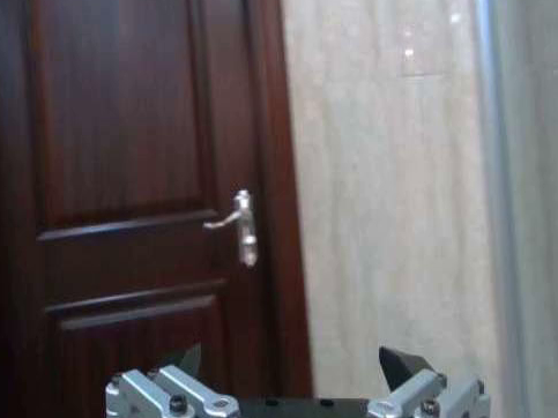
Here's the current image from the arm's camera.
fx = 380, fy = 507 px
Point to a door, then give the depth in inches. Answer 'missing' if you can't see it.
<128, 181>, 37.2 in
What distance separates point <387, 334> from the camera?
Point <387, 334> sits about 35.7 in away.
